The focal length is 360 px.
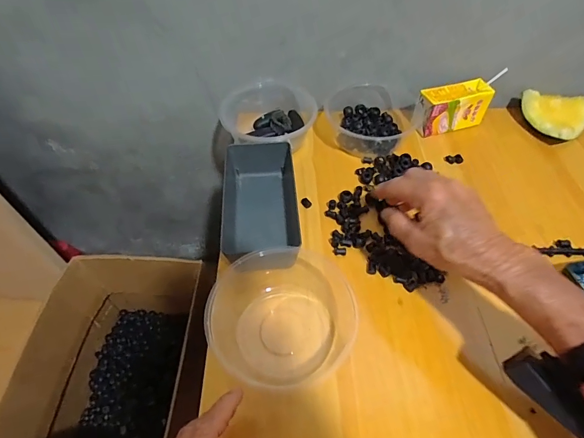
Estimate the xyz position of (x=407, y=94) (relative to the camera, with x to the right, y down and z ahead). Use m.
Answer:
(0.195, -0.210, 0.616)

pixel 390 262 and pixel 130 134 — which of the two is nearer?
pixel 390 262

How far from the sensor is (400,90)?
611 mm

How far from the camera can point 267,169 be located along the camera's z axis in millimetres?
530

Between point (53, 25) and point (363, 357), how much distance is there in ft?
2.105

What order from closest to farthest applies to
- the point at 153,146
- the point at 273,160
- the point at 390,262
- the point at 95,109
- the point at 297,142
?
1. the point at 390,262
2. the point at 273,160
3. the point at 297,142
4. the point at 95,109
5. the point at 153,146

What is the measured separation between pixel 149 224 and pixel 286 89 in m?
0.531

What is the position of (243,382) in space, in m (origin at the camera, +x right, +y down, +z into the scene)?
(-0.047, 0.158, 0.350)

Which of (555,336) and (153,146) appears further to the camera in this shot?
(153,146)

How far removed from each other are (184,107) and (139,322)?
54.6 cm

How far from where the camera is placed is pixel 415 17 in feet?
1.717

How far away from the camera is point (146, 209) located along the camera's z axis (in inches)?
34.63

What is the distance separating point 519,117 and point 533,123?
3.6 centimetres

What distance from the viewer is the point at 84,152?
731 mm

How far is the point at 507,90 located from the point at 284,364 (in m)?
0.573

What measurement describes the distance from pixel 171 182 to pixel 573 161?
734mm

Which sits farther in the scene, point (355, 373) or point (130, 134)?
point (130, 134)

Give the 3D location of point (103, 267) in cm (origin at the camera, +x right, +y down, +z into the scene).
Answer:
(-41.3, 10.7, 79.4)

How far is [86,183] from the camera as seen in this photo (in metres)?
0.814

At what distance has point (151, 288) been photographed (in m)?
0.834

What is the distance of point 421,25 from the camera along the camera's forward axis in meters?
0.529

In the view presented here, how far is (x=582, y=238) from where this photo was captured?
1.555 ft

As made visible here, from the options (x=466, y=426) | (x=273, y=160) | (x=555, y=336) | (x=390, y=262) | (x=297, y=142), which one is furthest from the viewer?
(x=297, y=142)
